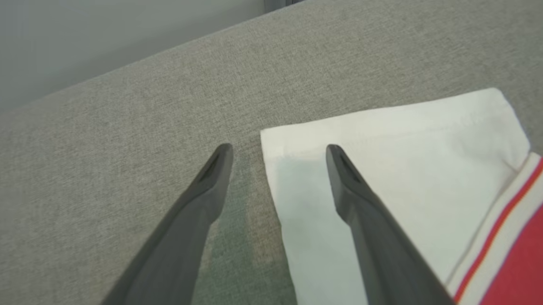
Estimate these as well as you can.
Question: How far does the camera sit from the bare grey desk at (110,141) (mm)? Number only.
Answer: 144

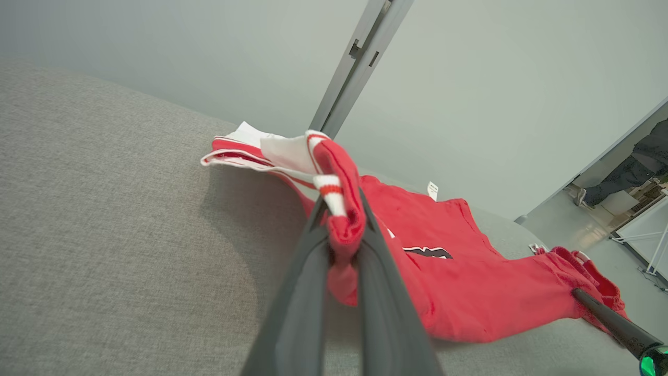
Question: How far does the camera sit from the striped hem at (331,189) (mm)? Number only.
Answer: 84

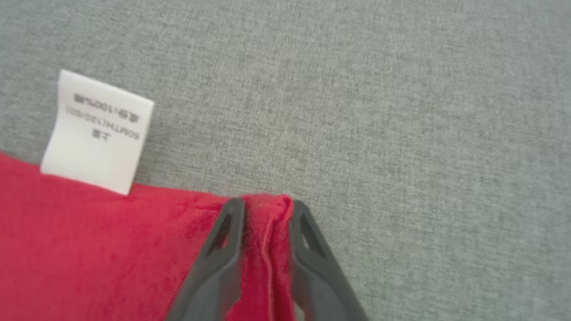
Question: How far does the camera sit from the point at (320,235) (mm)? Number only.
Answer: 84

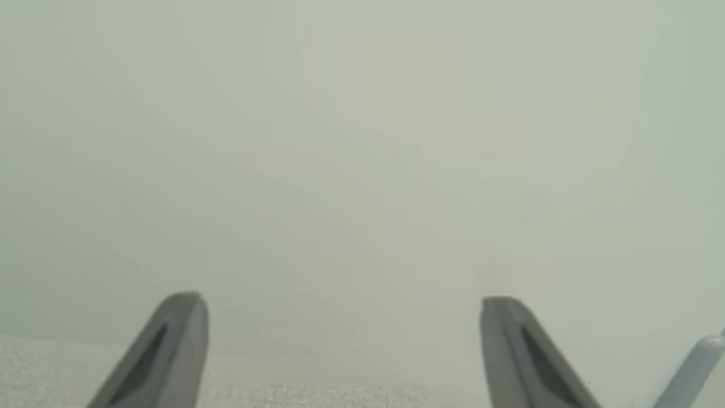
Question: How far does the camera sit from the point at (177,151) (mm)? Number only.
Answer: 603

